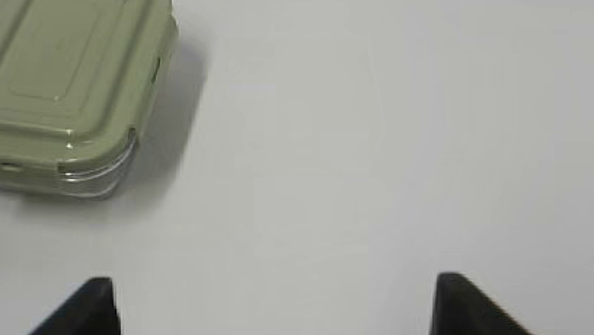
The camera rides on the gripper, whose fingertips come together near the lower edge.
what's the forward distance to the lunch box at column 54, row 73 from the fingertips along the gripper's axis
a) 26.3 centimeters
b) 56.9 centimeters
a)
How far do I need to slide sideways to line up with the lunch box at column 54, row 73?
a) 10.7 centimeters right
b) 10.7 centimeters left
b)
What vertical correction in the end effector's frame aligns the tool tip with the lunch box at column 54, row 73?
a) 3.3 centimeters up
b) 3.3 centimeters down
b)
